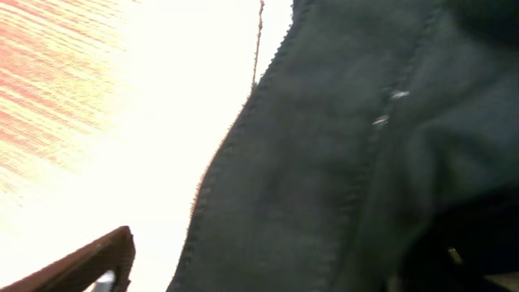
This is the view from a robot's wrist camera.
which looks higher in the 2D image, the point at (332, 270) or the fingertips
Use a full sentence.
The fingertips are higher in the 2D image.

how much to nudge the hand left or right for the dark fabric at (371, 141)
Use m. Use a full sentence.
The left/right displacement of the dark fabric at (371, 141) relative to the tool tip is 0.043 metres to the right.

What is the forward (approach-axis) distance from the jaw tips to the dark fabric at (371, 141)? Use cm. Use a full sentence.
The fingertips would draw even with the dark fabric at (371, 141) after a forward move of 1.9 centimetres.

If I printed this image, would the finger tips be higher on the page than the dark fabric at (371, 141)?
No.

